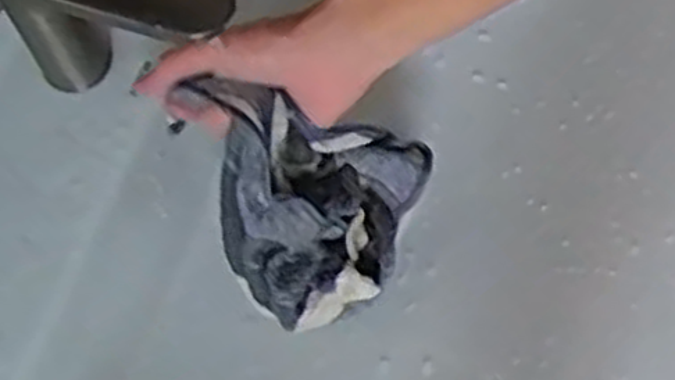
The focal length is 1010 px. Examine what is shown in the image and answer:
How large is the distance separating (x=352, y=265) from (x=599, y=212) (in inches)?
6.44

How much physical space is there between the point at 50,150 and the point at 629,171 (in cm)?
37.0

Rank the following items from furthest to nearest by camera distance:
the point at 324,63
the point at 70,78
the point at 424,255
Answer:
the point at 424,255, the point at 70,78, the point at 324,63

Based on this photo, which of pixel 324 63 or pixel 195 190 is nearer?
pixel 324 63

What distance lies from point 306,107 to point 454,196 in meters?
0.159

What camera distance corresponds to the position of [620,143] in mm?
657

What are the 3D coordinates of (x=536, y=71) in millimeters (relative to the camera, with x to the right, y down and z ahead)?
(147, -88, 738)

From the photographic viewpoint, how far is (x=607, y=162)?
65.6 cm

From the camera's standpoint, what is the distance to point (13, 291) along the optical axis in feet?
2.035

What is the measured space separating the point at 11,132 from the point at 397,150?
0.829 ft

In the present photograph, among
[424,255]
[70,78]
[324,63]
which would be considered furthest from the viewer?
[424,255]

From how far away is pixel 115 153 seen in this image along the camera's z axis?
2.149 ft

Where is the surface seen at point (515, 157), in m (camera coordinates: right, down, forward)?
(0.127, -0.023, 0.716)

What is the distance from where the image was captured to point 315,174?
68.1 cm

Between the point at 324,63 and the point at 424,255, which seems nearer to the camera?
the point at 324,63

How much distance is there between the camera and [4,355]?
0.603 m

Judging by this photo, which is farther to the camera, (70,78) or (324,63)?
(70,78)

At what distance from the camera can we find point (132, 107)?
2.168 ft

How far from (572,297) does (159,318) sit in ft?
0.930

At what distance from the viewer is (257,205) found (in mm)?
622

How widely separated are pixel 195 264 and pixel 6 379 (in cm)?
16.9

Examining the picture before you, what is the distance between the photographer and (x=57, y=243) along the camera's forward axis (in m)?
0.635

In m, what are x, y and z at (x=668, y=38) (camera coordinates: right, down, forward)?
(0.223, -0.102, 0.667)
